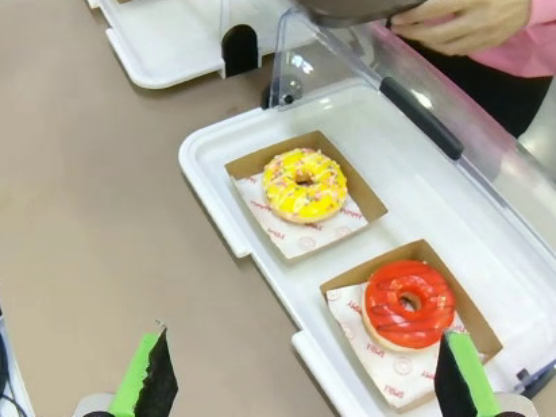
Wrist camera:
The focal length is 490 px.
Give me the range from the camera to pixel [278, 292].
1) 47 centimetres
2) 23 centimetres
1

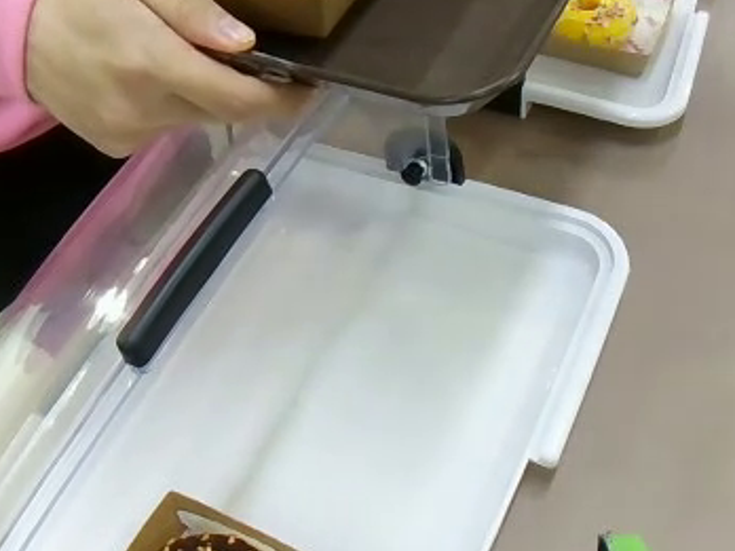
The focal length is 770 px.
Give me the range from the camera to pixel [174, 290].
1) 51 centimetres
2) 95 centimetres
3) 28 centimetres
3

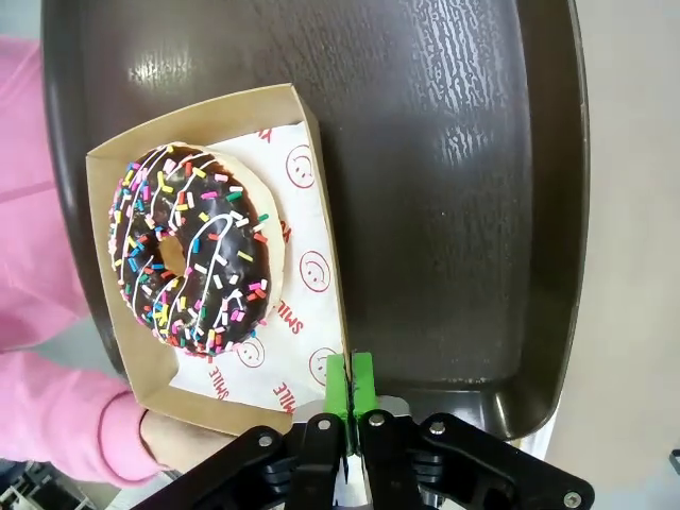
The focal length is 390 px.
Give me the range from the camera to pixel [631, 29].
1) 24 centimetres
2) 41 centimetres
1

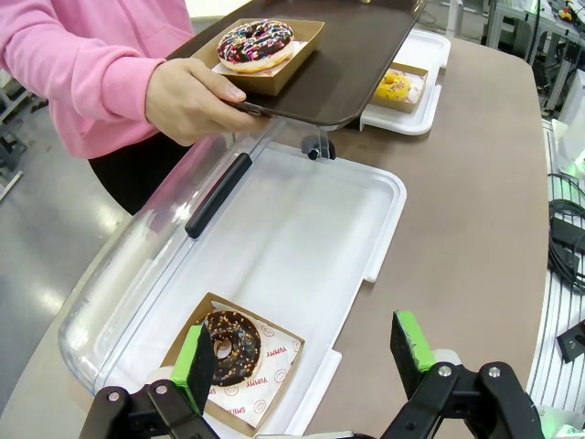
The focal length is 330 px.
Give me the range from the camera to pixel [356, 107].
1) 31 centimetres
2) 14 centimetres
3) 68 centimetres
1

